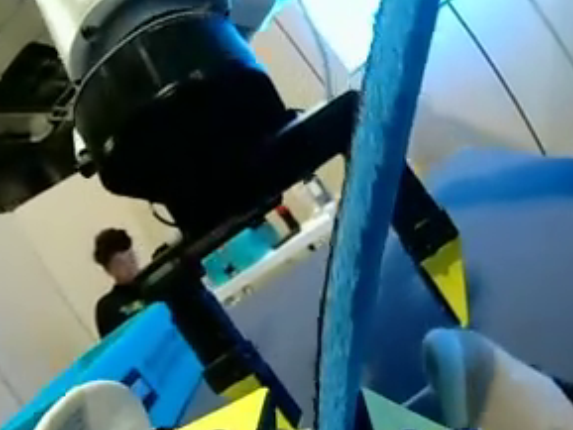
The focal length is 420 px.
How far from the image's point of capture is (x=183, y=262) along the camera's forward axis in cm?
18.6

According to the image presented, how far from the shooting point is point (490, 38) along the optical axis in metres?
1.857

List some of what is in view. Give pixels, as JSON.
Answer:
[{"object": "shoe", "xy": [520, 423]}, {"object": "insole", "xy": [369, 163]}]

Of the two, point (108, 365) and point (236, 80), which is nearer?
point (236, 80)

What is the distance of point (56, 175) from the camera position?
17.093 feet

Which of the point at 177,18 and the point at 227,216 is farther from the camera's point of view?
the point at 227,216

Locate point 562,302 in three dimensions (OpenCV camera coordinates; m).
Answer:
(0.196, 0.061, 0.249)

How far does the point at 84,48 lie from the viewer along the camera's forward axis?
171 mm

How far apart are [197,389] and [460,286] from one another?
545 millimetres

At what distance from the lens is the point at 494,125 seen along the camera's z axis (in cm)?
197.5

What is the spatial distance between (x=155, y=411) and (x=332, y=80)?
1.999 metres

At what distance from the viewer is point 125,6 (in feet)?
0.543

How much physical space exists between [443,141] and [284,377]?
1904 millimetres

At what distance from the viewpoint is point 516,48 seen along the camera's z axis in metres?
1.831

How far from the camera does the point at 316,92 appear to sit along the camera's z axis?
226.5 cm

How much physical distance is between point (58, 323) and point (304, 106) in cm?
194.6

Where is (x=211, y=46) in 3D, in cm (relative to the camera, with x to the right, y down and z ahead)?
(-2.7, -5.9, 13.8)

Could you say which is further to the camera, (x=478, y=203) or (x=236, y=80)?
(x=478, y=203)
